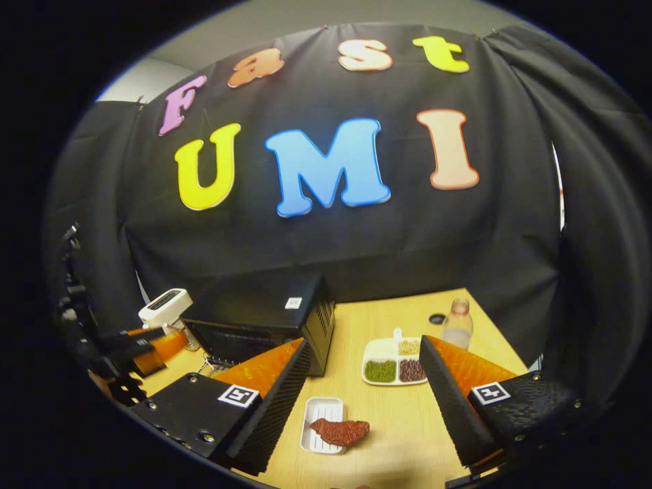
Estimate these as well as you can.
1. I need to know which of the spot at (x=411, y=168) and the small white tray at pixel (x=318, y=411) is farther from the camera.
the spot at (x=411, y=168)
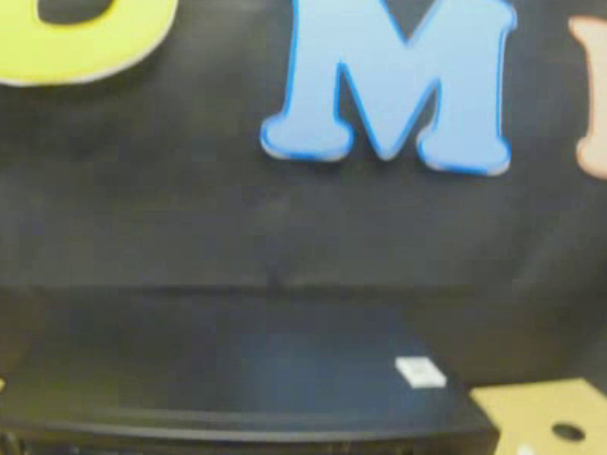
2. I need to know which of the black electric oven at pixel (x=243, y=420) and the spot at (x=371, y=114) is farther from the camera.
the spot at (x=371, y=114)
